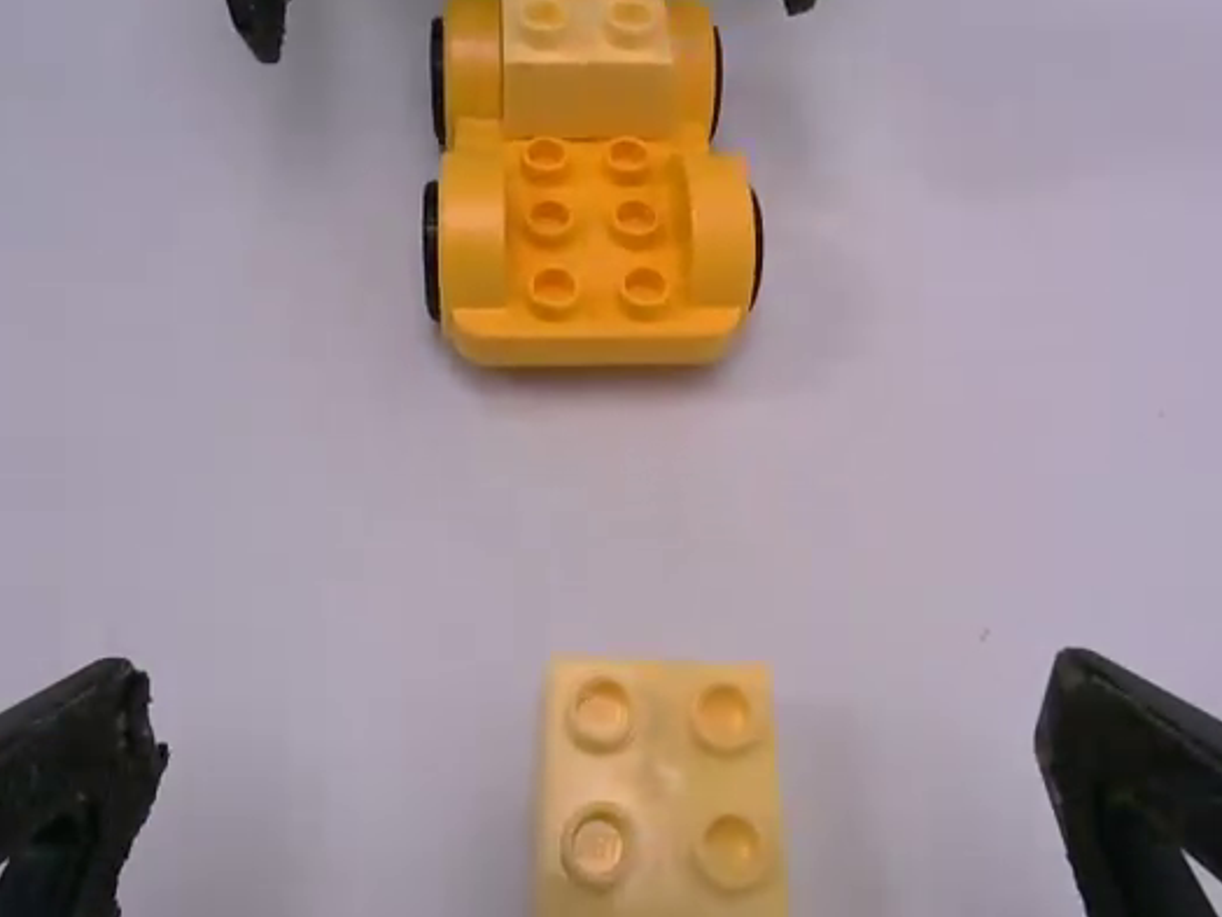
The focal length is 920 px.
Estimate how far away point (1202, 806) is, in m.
0.070
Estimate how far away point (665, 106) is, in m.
0.177
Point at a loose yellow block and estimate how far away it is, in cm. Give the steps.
Location: (658, 796)
Edge pixels: (537, 789), (780, 789)
Span in the image = 780 - 537 = 243 px
Real span ~ 3.2 cm
Depth = focal length * real span / span in the image = 920 * 3.2 / 243 = 12.1 cm
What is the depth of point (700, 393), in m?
0.177
